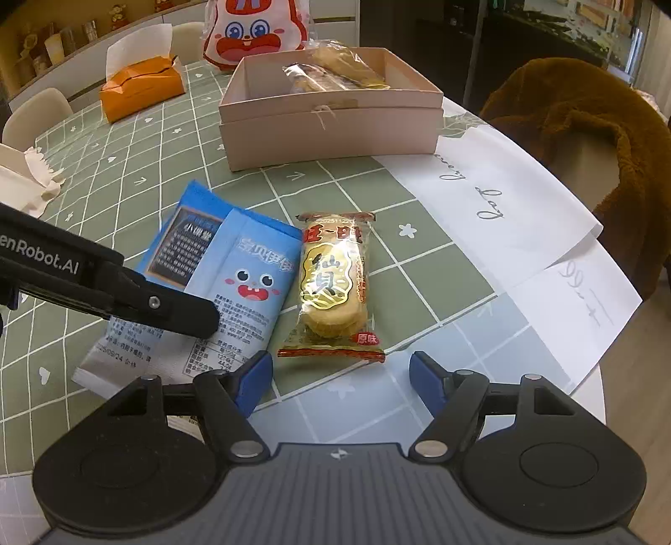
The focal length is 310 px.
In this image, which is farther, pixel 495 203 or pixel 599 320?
pixel 495 203

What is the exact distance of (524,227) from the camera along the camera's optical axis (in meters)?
0.227

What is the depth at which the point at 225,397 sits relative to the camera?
80mm

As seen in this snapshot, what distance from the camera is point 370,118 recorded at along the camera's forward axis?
0.814ft

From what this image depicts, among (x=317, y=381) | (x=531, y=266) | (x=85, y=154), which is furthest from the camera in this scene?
(x=85, y=154)

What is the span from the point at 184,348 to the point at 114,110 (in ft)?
1.721

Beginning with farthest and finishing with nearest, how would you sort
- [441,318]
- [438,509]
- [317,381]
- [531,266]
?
1. [531,266]
2. [441,318]
3. [317,381]
4. [438,509]

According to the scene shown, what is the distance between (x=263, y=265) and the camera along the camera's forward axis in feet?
0.590

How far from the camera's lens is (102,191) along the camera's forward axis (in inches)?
10.81

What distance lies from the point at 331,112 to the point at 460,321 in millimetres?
195

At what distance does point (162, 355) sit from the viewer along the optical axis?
13.8 centimetres

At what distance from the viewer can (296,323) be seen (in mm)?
180

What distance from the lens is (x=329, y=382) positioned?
0.161 m

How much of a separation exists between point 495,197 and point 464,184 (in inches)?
1.22

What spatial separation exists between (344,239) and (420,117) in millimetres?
159

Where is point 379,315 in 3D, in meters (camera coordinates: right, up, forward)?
(0.025, -0.019, 0.183)

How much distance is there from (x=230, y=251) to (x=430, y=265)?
0.128 metres

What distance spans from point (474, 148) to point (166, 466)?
355 mm

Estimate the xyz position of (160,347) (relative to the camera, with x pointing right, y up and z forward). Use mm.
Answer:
(-90, -33, 139)

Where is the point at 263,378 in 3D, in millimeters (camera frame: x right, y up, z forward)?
(-30, -39, 121)

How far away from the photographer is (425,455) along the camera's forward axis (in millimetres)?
53

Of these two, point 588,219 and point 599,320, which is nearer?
point 599,320
